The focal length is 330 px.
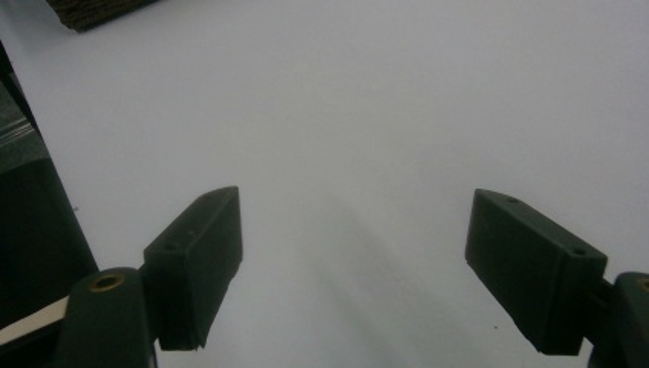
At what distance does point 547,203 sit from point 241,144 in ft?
0.674

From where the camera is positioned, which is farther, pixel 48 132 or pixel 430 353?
pixel 48 132

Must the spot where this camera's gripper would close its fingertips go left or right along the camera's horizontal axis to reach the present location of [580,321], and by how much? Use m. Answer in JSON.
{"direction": "right", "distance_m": 0.045}

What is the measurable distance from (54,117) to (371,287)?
28.0 cm

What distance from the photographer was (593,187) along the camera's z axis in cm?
20.8

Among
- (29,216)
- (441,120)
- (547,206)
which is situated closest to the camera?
(547,206)

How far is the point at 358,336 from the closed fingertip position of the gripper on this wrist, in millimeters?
94

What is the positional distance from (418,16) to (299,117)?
0.161 m

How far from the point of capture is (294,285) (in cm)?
18.7

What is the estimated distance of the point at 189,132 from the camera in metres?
0.250

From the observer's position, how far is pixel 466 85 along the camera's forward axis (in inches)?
10.25

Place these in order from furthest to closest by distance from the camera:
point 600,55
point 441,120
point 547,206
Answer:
point 600,55
point 441,120
point 547,206

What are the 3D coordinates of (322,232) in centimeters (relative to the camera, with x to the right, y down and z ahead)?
(-0.1, 2.9, 20.2)

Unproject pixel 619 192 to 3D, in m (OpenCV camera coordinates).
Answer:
(0.184, 0.005, 0.206)

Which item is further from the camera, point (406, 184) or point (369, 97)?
point (369, 97)

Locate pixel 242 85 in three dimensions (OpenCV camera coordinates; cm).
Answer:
(-6.7, -8.1, 27.3)

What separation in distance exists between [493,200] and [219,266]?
7.4 centimetres

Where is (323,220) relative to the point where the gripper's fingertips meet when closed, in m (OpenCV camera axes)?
(-0.009, 0.016, 0.094)

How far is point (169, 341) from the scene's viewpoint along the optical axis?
0.071 metres

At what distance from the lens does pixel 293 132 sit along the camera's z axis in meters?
0.244

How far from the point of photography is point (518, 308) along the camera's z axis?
0.079 meters

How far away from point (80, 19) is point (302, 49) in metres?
0.216

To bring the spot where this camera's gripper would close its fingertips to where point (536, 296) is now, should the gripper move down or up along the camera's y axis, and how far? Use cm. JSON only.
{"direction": "down", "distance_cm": 1.8}

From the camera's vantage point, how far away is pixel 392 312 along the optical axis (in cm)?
17.7

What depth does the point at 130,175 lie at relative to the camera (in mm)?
232

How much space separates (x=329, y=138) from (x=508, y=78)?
0.152 meters
